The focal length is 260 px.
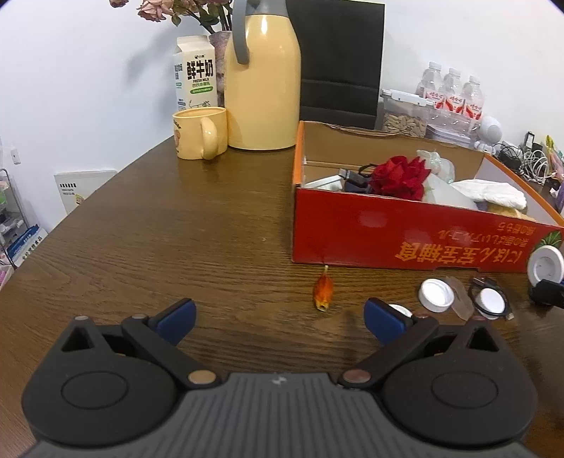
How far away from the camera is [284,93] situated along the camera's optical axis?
0.405m

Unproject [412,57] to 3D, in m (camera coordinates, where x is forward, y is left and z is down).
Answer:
(0.502, -0.328, -0.435)

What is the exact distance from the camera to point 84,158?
2.537ft

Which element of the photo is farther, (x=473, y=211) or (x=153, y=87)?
(x=153, y=87)

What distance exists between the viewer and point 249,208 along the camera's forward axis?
0.949ft

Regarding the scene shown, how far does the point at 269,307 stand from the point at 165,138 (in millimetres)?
713

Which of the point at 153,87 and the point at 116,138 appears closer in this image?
the point at 153,87

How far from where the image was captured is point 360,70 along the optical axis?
0.459 metres

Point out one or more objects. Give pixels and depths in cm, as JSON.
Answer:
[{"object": "box", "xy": [388, 232], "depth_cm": 18.6}, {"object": "yellow mug", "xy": [198, 133], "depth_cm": 38.3}, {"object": "milk carton", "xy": [193, 72], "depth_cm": 44.1}, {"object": "yellow thermos", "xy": [262, 80], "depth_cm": 37.9}, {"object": "orange dried bud", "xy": [323, 292], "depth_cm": 18.0}]

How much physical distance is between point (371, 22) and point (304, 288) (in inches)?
20.84

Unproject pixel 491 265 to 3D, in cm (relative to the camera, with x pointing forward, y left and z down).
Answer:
(19.8, -20.7, 3.5)

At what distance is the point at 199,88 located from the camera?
1.527 ft

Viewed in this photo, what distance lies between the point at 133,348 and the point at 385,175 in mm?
201

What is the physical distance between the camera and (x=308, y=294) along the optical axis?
0.192 meters

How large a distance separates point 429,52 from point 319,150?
47.5cm

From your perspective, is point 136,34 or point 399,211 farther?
point 136,34

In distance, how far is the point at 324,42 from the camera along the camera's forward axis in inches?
17.41

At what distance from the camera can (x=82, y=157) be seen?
30.42 inches
